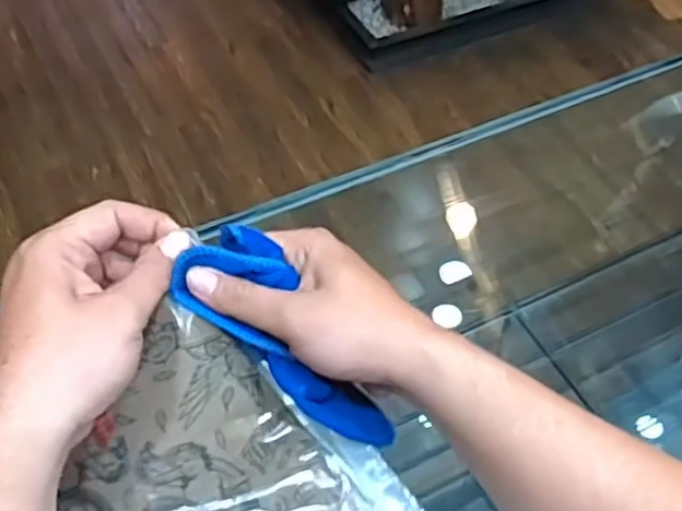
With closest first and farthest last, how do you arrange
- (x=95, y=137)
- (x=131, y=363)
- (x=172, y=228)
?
(x=131, y=363)
(x=172, y=228)
(x=95, y=137)

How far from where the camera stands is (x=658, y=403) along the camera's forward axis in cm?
183.1

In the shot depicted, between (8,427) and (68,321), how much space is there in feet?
0.19

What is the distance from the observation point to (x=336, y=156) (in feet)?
8.54

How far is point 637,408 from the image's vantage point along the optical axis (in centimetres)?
177.5

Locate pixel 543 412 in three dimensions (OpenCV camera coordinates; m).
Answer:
(0.113, 0.088, 0.388)

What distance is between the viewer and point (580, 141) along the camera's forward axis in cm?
246.4

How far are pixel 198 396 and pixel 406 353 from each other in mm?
136

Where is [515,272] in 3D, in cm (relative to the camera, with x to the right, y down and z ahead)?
(51.6, 5.8, 211.6)

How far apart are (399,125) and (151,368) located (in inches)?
99.58

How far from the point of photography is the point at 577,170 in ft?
8.07

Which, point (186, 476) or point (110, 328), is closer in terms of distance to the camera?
point (110, 328)

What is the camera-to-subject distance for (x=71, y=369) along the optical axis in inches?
14.50

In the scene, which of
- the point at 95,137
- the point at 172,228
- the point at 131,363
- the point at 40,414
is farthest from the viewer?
the point at 95,137

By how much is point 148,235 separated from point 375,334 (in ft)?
0.47

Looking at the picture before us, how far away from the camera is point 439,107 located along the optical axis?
284.1 cm

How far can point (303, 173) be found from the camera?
8.395 ft

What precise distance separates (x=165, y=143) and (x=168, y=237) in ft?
7.58

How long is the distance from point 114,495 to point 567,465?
0.934 ft

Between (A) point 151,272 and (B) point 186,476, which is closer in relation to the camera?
(A) point 151,272

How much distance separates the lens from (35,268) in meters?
0.39

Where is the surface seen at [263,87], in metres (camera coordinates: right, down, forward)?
(-0.279, -0.604, 2.862)
